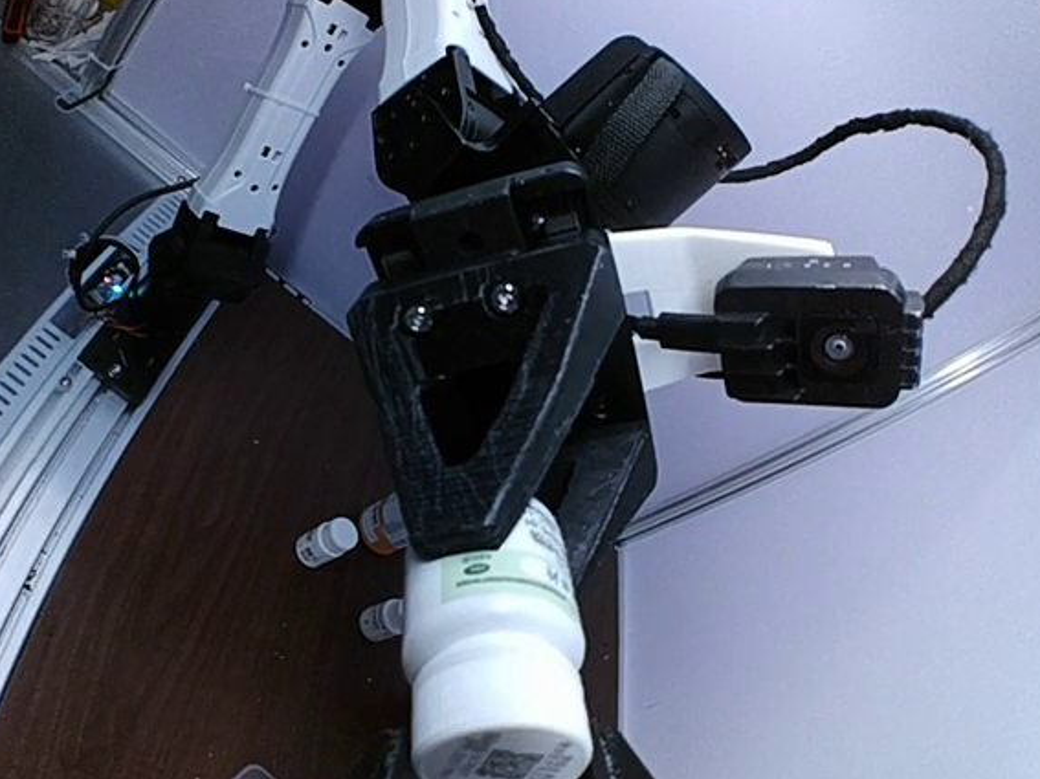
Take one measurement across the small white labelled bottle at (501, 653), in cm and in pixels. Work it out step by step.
True size ≈ 2.8 cm
Opposite edges: (403, 663), (584, 646)
Size in pixels = √((584 - 403)² + (663 - 646)²) = 182 px
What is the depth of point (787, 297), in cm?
13.4
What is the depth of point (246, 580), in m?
0.490
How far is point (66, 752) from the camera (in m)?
0.313
